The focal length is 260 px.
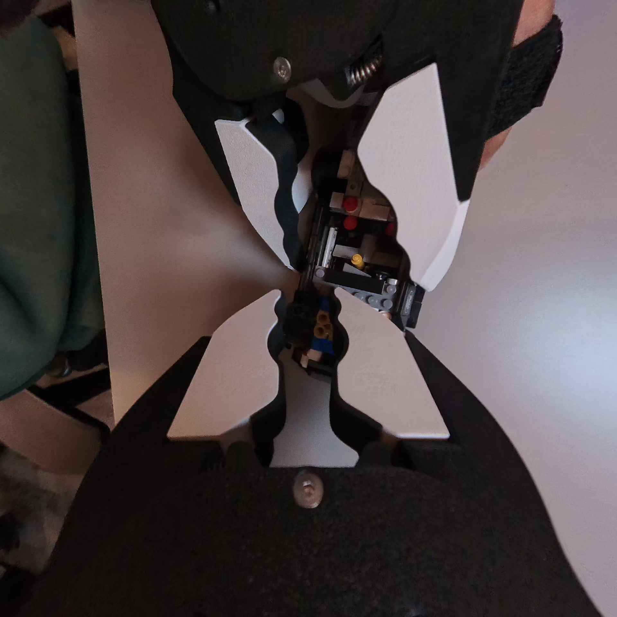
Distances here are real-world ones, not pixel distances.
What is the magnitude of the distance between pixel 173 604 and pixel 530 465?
0.186 m

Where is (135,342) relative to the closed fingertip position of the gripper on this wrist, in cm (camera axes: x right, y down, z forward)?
(-15.4, 3.8, 8.7)

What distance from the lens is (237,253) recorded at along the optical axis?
194 mm

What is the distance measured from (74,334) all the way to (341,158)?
28.7 cm

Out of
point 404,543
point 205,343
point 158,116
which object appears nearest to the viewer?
point 404,543

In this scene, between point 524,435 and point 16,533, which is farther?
point 16,533

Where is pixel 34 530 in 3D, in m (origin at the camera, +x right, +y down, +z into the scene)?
(-1.631, 1.321, 1.542)

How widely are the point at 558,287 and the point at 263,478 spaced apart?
0.558 feet

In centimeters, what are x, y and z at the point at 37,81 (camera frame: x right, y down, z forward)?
(-21.0, -17.5, 20.0)

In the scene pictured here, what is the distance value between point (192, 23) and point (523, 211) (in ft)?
0.540

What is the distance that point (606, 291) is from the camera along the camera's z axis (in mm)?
130

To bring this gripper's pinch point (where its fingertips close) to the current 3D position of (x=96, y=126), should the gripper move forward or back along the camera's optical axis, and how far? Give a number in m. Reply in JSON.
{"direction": "forward", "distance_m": 0.082}

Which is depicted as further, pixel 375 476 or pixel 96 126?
pixel 96 126

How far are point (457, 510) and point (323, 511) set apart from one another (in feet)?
0.080

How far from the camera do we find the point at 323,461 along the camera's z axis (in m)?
0.184

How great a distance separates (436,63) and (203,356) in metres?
0.103

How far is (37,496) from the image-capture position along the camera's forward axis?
1.514 m

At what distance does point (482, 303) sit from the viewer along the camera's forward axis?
147mm

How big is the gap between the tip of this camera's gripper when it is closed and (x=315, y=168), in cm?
7.1

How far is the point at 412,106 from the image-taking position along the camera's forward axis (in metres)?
0.071

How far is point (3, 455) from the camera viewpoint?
5.219 ft

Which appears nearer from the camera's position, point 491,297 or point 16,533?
point 491,297

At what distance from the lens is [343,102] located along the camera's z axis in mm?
108

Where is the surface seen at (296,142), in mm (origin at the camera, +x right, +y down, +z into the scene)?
(-6, -81, 127)

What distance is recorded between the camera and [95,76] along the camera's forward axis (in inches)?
8.75

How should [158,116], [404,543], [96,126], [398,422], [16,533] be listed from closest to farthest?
[404,543]
[398,422]
[158,116]
[96,126]
[16,533]

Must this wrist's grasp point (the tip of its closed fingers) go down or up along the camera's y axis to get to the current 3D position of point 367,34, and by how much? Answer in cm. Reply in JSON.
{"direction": "up", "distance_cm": 5.8}
